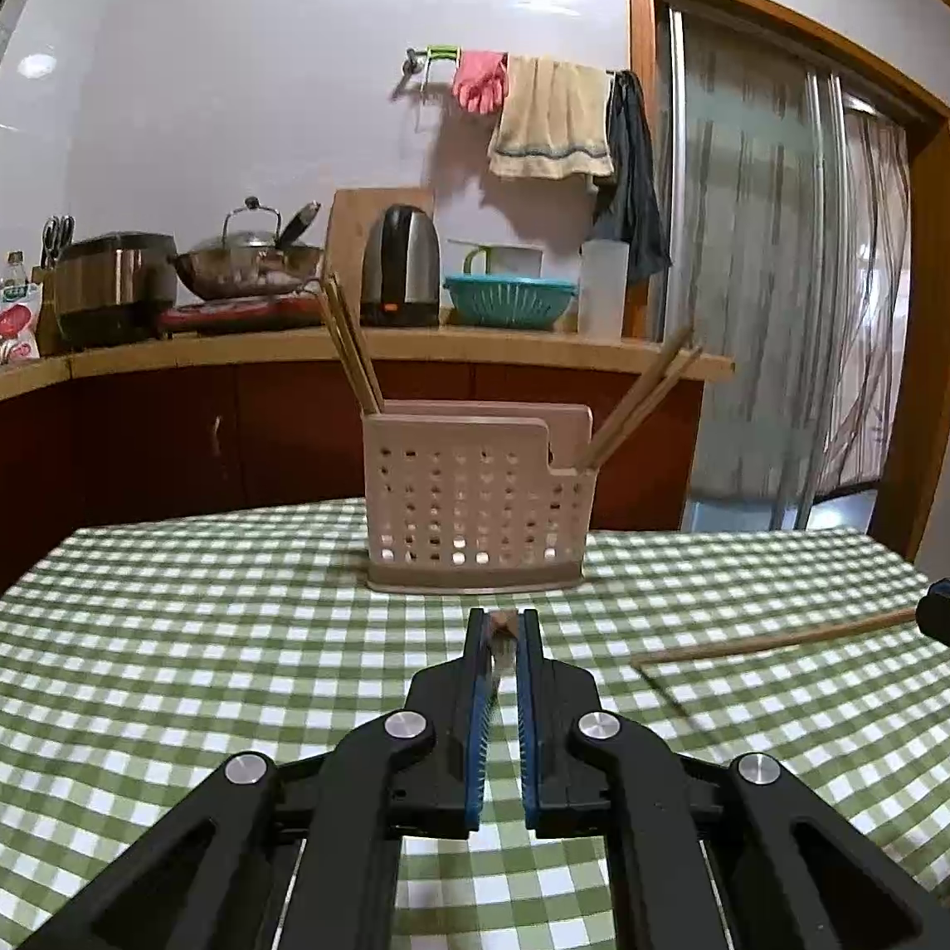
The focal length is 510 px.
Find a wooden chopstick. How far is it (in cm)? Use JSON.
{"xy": [645, 385], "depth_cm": 36.4}
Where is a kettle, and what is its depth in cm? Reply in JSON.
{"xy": [401, 265], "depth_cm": 79.8}
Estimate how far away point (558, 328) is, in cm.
118.6
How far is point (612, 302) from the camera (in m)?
1.032
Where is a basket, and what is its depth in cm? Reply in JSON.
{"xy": [479, 501], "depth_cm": 38.8}
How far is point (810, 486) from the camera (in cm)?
163.1
